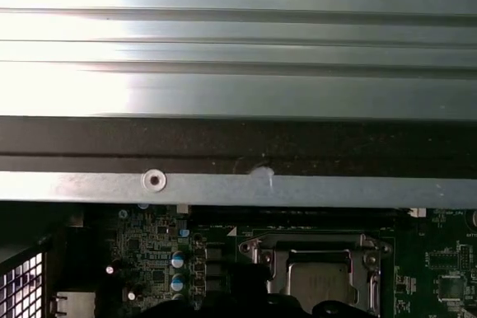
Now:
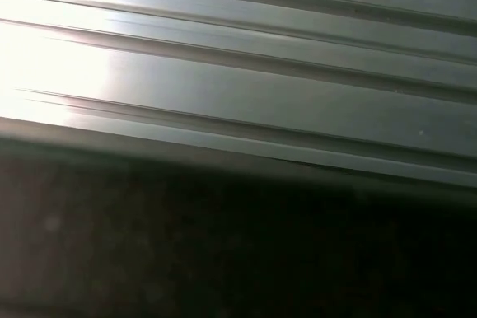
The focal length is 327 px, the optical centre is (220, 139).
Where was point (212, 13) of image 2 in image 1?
[270, 37]
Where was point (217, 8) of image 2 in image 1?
[274, 32]
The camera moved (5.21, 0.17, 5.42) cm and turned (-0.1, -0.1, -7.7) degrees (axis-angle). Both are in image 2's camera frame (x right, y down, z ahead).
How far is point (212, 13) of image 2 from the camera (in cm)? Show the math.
In image 1: (270, 37)
Lens distortion: small
Corrected for the turn = (270, 37) rotated by (0.1, 0.1, 7.7) degrees = (284, 44)
Disparity in x = 284 - 212 = 72 px
Pixels from centre = 284 - 220 = 64 px
Depth = (focal length * move right - pixels from centre * move ahead) / disparity = (327 * 5.21 - 64 * 5.42) / 72 = (1703.67 - 346.88) / 72 = 1356.79 / 72 = 18.8 cm
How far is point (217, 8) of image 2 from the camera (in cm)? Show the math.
In image 1: (274, 32)
Lens distortion: small
Corrected for the turn = (274, 32) rotated by (0.1, 0.1, 7.7) degrees = (289, 40)
Disparity in x = 289 - 217 = 72 px
Pixels from centre = 289 - 220 = 69 px
Depth = (focal length * move right - pixels from centre * move ahead) / disparity = (327 * 5.21 - 69 * 5.42) / 72 = (1703.67 - 373.98) / 72 = 1329.69 / 72 = 18.5 cm
